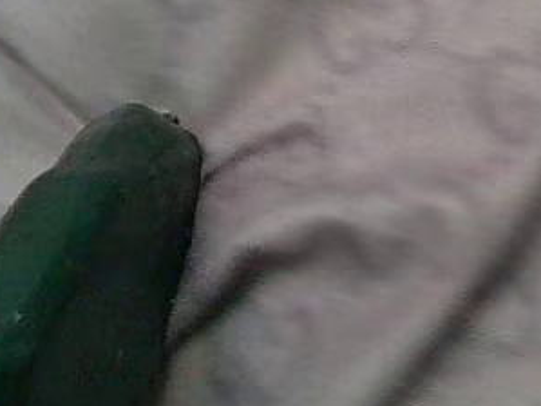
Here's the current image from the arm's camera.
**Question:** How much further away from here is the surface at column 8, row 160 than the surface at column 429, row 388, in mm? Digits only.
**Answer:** 20

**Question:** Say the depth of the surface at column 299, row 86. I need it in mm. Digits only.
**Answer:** 98

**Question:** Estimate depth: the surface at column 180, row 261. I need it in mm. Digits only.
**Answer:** 92

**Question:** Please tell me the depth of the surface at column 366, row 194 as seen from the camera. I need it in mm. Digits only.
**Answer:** 88

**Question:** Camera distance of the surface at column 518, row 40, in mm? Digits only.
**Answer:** 91

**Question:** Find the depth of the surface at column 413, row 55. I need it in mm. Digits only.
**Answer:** 94

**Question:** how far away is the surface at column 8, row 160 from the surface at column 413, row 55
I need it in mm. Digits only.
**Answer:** 54

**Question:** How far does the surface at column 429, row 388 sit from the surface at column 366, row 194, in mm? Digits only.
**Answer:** 23

